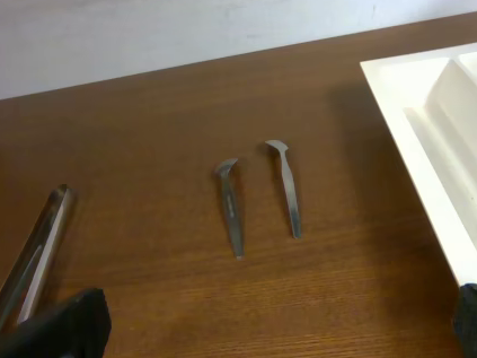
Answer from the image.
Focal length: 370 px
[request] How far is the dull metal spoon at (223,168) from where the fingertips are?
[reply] About 11.4 inches from the dull metal spoon at (223,168).
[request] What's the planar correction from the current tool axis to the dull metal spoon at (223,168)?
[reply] The alignment correction needed for the dull metal spoon at (223,168) in the gripper's own frame is 2.4 inches to the left and 3.4 inches down.
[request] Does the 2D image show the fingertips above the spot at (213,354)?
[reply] Yes.
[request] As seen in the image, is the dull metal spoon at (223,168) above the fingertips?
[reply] Yes.
